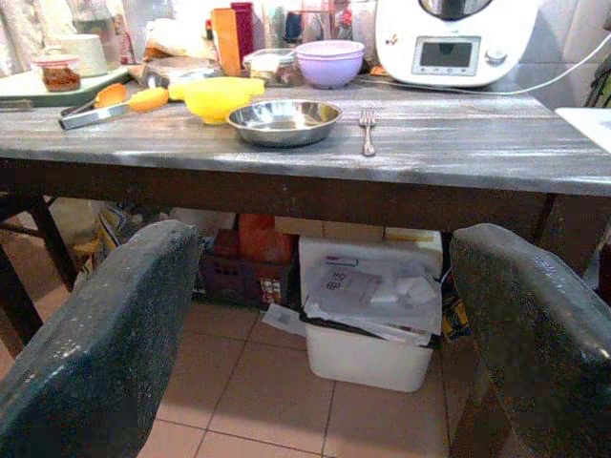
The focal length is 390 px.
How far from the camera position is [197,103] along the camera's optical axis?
578mm

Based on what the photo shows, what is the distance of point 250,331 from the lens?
1.169m

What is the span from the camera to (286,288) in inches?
46.46

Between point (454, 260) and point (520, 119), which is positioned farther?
point (520, 119)

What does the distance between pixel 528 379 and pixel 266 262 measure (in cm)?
109.4

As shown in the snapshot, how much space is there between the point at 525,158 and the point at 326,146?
0.239 m

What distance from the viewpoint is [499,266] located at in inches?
3.09

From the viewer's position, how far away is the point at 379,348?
2.943ft

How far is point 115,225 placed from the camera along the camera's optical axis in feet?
3.563

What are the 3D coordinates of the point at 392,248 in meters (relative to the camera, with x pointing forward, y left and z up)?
(1.009, -0.231, -0.067)

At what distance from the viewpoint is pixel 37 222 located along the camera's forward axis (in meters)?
1.135

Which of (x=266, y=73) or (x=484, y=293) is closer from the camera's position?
(x=484, y=293)

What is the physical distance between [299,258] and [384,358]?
1.294ft

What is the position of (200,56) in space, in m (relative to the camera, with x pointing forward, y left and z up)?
(0.841, 0.223, 0.360)

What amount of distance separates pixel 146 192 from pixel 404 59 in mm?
548

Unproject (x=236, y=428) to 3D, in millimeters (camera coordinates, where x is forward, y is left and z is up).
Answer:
(914, 160, -489)

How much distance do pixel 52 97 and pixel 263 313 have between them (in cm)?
80.3

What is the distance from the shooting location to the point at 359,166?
1.478 feet

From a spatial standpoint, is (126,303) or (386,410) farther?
(386,410)

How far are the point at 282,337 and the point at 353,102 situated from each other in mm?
728

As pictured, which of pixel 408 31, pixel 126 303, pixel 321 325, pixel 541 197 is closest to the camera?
pixel 126 303

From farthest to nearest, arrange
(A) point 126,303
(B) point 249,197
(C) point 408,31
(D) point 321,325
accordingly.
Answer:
(D) point 321,325 > (C) point 408,31 > (B) point 249,197 > (A) point 126,303

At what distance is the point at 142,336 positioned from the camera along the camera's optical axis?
0.221 ft
